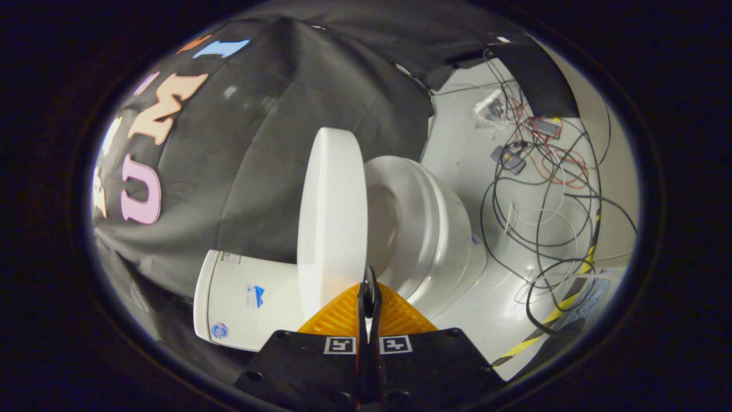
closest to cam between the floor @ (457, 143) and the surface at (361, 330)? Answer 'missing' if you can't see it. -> the surface at (361, 330)
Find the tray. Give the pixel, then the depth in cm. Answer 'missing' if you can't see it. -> missing
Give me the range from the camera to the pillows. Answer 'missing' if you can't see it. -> missing
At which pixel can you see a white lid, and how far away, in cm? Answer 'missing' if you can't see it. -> (332, 211), 12.9 centimetres
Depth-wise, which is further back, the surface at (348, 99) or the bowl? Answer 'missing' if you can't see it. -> the surface at (348, 99)
